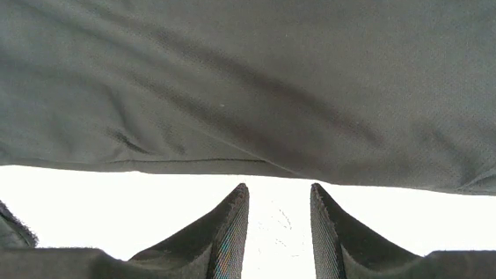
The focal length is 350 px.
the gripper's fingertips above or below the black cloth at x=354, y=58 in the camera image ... Below.
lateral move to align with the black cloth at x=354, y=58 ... 3.6 cm to the right.
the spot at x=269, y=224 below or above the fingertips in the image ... Below.
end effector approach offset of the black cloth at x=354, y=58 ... 5.8 cm.
